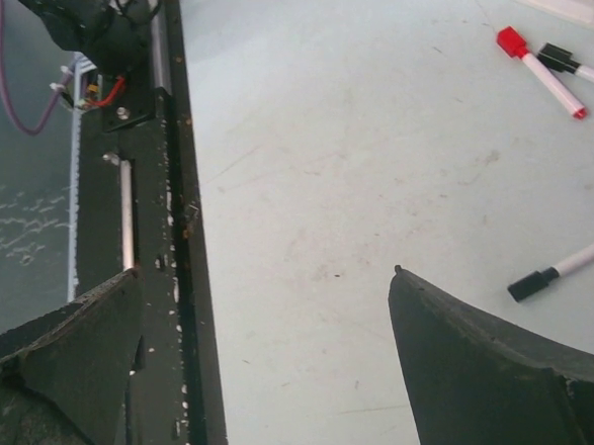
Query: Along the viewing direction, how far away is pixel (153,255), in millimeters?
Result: 431
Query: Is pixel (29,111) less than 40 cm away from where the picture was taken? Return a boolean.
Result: False
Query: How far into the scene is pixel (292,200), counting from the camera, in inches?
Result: 16.1
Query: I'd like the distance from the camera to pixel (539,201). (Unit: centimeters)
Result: 34.8
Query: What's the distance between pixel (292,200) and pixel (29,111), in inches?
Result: 16.1
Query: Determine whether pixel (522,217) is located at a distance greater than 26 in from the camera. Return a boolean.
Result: False
